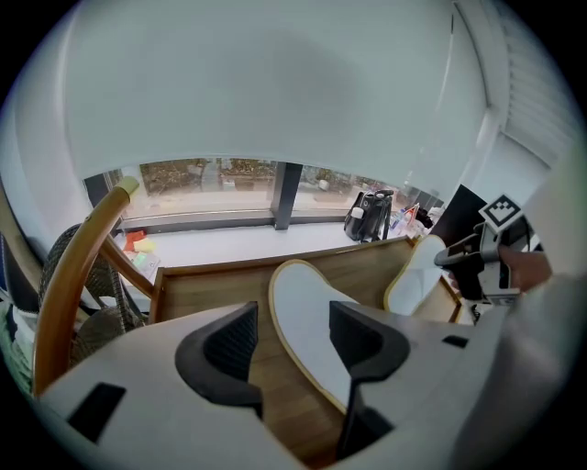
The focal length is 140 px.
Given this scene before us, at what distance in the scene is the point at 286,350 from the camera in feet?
0.471

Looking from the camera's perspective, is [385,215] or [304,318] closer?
[304,318]

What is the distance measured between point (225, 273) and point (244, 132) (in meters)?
0.413

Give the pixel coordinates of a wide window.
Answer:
[212, 177]

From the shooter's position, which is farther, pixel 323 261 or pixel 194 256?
pixel 194 256

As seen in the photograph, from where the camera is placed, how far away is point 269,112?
0.342 m

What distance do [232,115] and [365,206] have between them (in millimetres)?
751

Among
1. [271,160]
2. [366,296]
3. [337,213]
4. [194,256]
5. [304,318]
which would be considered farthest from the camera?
[337,213]

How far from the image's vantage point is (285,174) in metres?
0.551

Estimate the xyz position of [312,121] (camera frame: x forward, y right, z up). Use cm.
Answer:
(39.8, 6.5, 39.1)

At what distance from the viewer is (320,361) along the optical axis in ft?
0.446

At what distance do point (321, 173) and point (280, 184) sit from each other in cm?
46.5

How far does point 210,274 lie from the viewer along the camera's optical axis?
0.189 meters

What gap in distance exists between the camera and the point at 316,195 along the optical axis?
3.323 ft

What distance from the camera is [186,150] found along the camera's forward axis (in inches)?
12.79

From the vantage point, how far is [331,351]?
14.8 cm

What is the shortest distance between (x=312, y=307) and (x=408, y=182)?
1.133 m

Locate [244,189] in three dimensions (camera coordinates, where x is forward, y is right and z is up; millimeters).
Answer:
(727, -273, 252)
